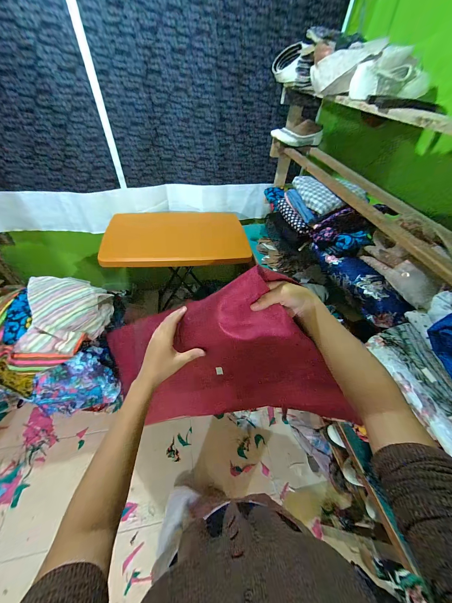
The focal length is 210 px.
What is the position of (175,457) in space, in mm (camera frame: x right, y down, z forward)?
(-254, 789, 1079)

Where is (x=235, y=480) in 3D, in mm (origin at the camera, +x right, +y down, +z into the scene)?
(47, 872, 1036)

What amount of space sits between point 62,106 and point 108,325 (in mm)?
925

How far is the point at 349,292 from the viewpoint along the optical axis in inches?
27.30

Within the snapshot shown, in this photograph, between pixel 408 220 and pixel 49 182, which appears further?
pixel 49 182

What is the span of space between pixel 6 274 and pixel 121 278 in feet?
2.105

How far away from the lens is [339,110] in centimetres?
108.7

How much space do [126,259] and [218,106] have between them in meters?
0.851

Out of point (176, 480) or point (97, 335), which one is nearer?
point (97, 335)

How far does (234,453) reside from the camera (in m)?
1.101

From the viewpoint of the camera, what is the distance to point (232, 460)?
108.2cm

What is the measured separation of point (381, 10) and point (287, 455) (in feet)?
6.555

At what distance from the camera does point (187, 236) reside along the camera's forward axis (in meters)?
1.180

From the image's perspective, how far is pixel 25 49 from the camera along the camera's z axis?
752 mm

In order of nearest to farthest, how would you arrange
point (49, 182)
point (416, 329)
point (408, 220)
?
point (416, 329)
point (408, 220)
point (49, 182)

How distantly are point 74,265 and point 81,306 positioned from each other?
79.4 centimetres

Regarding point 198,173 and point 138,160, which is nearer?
point 138,160

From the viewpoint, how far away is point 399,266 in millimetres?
590

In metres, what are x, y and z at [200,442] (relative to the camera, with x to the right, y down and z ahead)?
(-0.136, 0.746, 1.130)

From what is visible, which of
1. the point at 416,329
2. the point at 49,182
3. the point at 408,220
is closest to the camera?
the point at 416,329

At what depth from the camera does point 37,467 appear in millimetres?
1004

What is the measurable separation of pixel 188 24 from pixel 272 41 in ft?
1.144

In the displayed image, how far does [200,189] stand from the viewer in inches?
49.69
